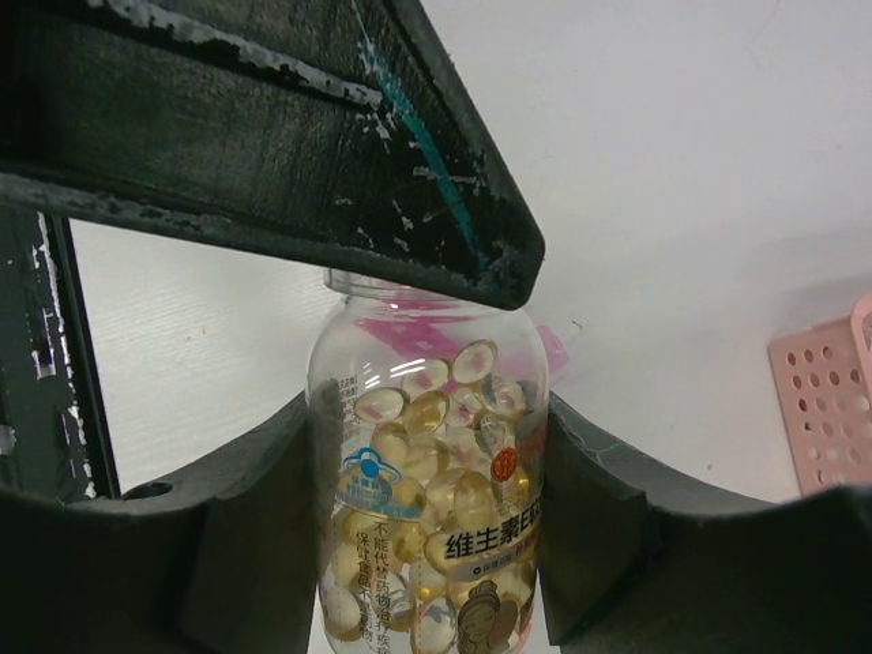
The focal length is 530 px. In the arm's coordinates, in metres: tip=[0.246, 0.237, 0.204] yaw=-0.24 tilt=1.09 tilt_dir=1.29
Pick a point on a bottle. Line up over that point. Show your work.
Bottle: pixel (428, 384)
Spot straight below the gripper: (429, 388)
Error right in the picture ≈ -0.004 m
Error up in the picture ≈ -0.003 m
Picture right, in the arm's axes = (cos(yaw), sin(yaw)) = (cos(-0.24), sin(-0.24)) = (0.971, -0.238)
Picture up, in the arm's axes = (-sin(yaw), cos(yaw)) = (0.238, 0.971)
Move = error right × picture right + error up × picture up = -0.004 × (0.971, -0.238) + (-0.003) × (0.238, 0.971) = (-0.005, -0.002) m
New position = tip + move = (0.246, 0.237) + (-0.005, -0.002) = (0.241, 0.235) m
Length of the move = √((-0.005)² + (-0.002)²) = 0.005 m
Lined up before the move (within 0.02 m)? 0.005 < 0.02, so yes
